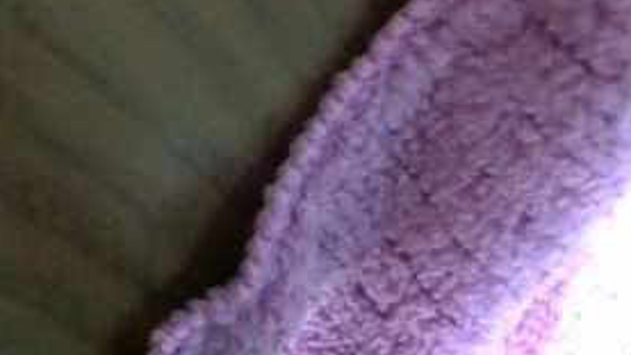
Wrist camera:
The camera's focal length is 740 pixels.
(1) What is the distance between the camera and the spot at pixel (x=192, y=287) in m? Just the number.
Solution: 0.091
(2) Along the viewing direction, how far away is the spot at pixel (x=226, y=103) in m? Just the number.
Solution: 0.075
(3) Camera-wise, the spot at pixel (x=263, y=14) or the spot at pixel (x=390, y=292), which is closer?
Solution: spot at pixel (x=263, y=14)
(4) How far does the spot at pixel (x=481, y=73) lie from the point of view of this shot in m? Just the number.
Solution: 0.098
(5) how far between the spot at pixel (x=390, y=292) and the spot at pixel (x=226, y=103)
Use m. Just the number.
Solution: 0.050
